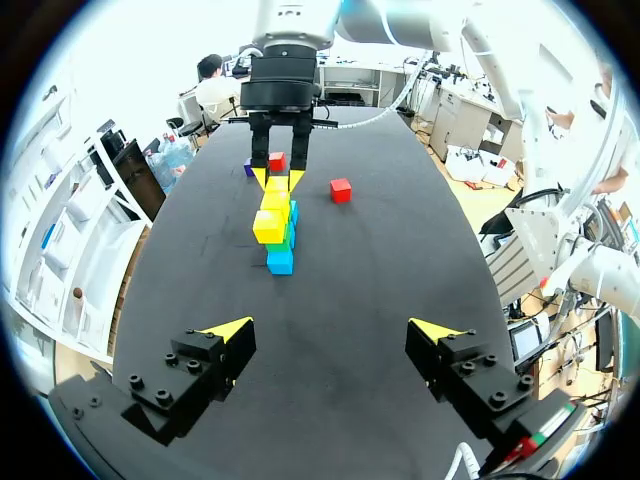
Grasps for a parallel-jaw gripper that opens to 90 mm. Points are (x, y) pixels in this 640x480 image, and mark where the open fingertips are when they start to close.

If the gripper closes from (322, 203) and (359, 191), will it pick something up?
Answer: Yes

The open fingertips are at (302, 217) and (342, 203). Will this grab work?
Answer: No

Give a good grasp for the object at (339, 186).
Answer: [[326, 196], [353, 191]]

